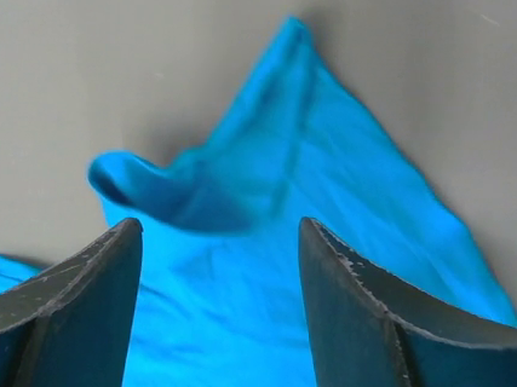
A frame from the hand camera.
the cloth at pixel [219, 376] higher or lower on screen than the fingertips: lower
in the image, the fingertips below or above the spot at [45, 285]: above
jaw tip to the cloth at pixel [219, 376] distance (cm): 15
